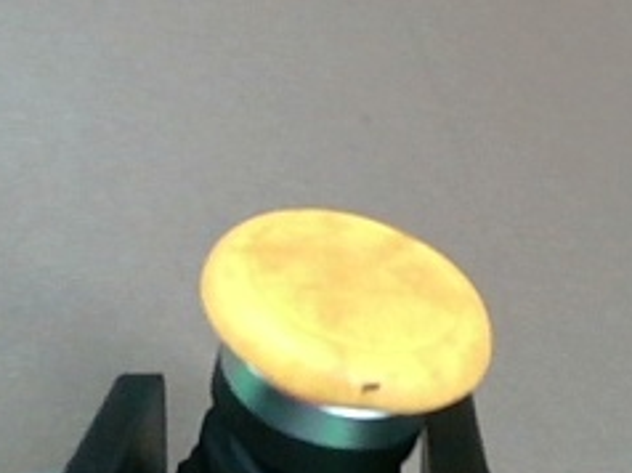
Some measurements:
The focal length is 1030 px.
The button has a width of 3.7 cm.
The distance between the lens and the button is 12.0 cm.
